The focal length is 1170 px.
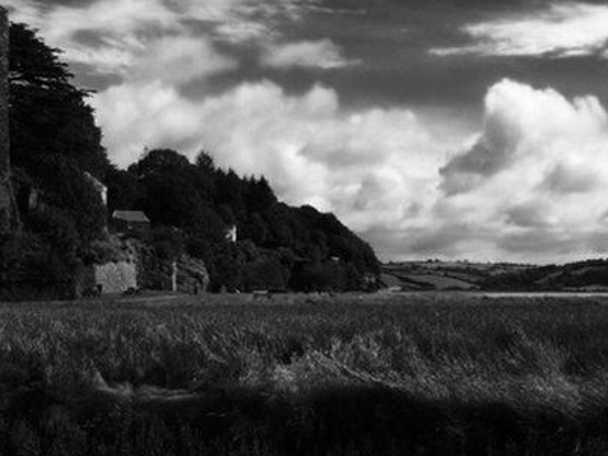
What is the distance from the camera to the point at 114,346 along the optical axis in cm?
2443

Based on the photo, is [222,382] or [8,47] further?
[8,47]

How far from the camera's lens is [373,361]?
22.1m

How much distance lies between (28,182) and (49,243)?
16.5ft

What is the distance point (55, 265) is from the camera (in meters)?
52.6

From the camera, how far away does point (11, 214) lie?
5441 cm

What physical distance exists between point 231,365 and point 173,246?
45470 mm

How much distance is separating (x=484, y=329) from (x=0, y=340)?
1102cm

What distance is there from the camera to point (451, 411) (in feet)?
65.2

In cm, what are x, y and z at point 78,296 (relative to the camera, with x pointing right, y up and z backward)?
(-1043, -315, -5355)

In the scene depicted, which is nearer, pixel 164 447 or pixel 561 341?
pixel 164 447

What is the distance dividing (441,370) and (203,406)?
4.37 metres

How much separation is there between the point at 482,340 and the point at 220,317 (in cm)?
901

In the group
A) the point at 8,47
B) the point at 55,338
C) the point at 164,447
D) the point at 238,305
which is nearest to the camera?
the point at 164,447

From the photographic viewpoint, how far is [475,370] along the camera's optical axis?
70.1ft

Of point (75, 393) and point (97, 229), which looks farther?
point (97, 229)

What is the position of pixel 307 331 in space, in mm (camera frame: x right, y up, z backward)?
(62, -2333, -26510)

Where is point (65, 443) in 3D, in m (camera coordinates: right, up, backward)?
(-4.26, -3.84, -20.81)

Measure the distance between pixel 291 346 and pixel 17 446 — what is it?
636 cm

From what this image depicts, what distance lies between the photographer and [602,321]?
29410mm

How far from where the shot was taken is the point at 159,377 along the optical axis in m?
22.9

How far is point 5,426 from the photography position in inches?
840

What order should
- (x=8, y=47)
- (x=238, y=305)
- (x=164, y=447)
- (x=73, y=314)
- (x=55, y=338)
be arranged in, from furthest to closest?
1. (x=8, y=47)
2. (x=238, y=305)
3. (x=73, y=314)
4. (x=55, y=338)
5. (x=164, y=447)
